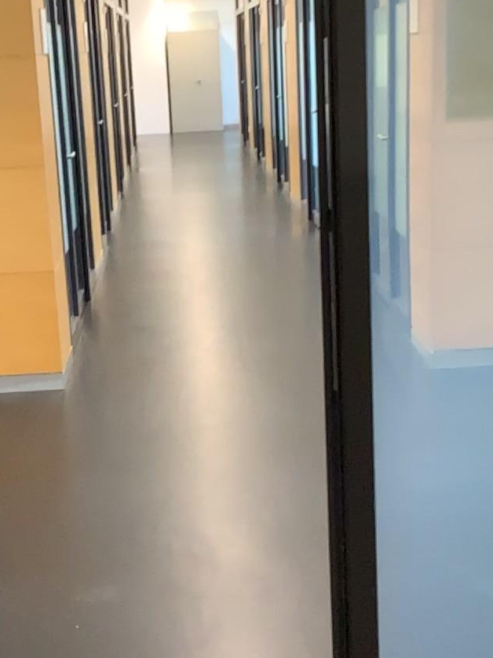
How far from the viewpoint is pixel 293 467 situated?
187 inches

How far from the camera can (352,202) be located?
2.31 meters

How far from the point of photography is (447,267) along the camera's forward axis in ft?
8.01

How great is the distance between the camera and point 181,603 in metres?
3.63

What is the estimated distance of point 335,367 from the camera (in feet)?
8.13

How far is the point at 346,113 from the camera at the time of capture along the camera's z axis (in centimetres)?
225
